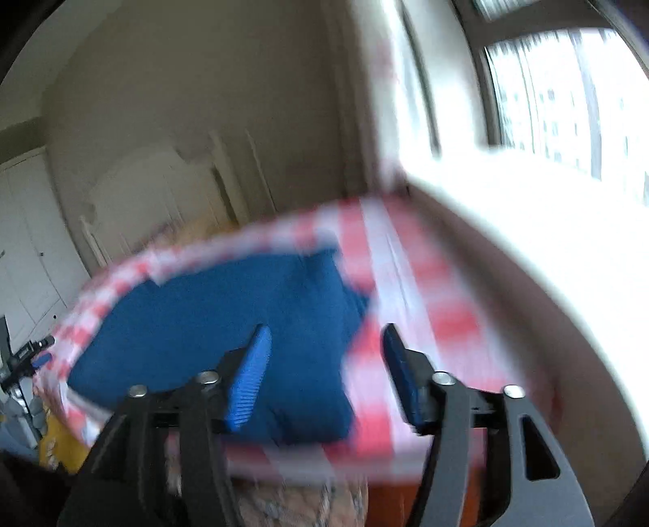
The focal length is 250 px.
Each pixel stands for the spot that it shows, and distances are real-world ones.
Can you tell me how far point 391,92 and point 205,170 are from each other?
1102mm

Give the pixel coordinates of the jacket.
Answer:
(223, 308)

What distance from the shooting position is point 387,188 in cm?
60.3

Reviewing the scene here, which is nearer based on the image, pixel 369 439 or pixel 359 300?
pixel 369 439

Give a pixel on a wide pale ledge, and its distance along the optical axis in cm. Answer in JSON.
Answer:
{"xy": [507, 227], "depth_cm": 25.5}

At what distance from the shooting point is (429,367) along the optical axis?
3.33 inches

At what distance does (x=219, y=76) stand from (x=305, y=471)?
1524 mm

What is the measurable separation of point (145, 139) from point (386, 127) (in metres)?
1.441

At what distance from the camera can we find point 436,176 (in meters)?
0.483

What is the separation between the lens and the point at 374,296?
12.56 inches

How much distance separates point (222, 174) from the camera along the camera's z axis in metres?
1.204

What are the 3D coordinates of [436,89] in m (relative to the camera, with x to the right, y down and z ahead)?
(0.358, -0.583, 0.598)

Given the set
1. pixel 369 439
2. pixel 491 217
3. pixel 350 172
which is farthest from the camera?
pixel 350 172

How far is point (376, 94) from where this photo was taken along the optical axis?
1.523ft

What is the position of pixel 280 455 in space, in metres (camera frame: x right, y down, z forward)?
(-0.039, 0.160, 0.169)

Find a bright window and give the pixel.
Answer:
(547,93)

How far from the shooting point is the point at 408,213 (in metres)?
0.522

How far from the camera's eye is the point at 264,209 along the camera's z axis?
1.332 meters

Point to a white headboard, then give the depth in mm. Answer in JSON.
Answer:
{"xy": [162, 190], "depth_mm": 1236}

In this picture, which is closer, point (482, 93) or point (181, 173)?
point (482, 93)

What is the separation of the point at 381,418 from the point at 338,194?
123.0 centimetres
